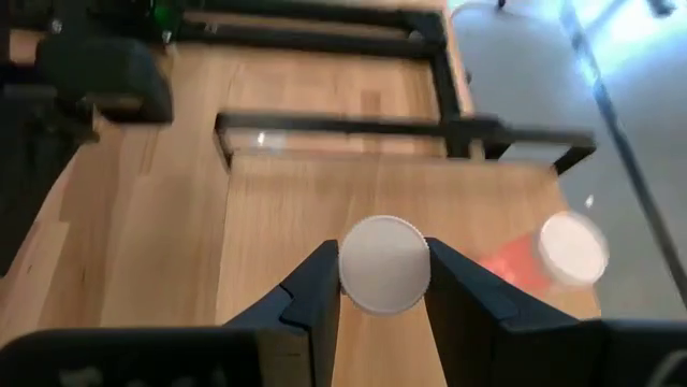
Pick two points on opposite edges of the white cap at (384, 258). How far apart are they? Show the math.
Real size ≈ 2.6 cm
Opposite edges: (384, 215), (384, 314)
Size in the image = 314 - 215 = 99 px
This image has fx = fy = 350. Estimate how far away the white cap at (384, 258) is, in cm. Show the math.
Depth = focal length · real size / size in the image = 350 · 2.6 / 99 = 9.2 cm
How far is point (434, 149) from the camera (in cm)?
38.3
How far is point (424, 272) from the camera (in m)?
0.09
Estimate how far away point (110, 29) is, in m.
0.36
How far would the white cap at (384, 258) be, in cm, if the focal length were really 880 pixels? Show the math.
Depth = focal length · real size / size in the image = 880 · 2.6 / 99 = 23.1 cm
